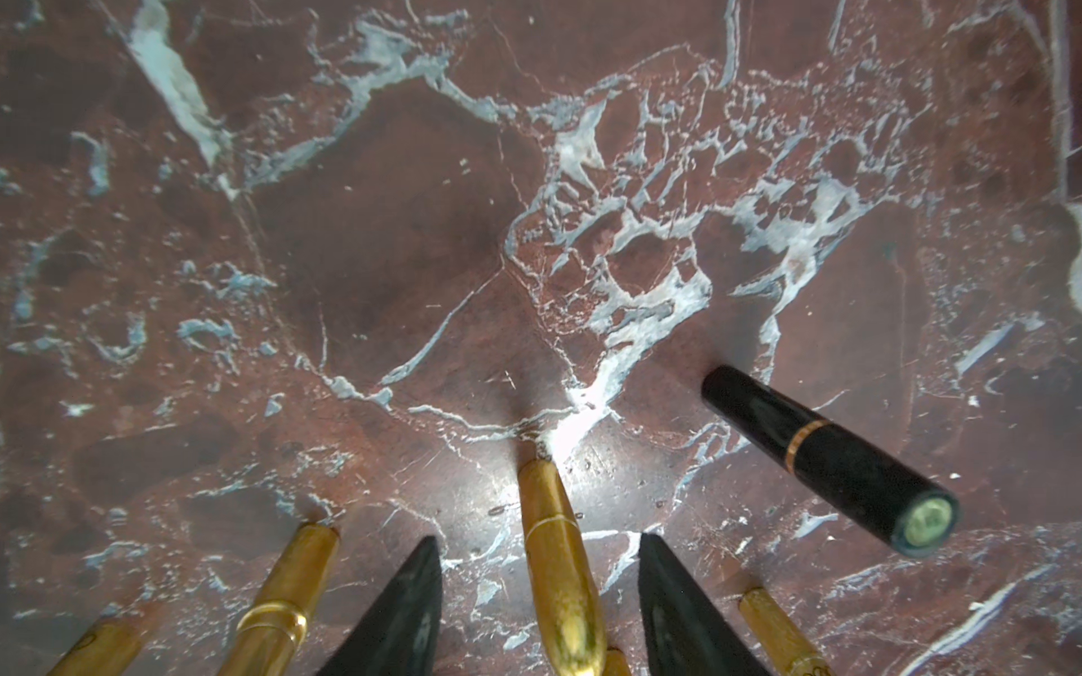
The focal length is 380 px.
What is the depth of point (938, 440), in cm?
19.3
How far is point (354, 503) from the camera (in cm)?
15.0
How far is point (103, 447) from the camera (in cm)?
13.0
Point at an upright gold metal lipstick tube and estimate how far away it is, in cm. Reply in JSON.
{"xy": [562, 585], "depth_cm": 10.5}
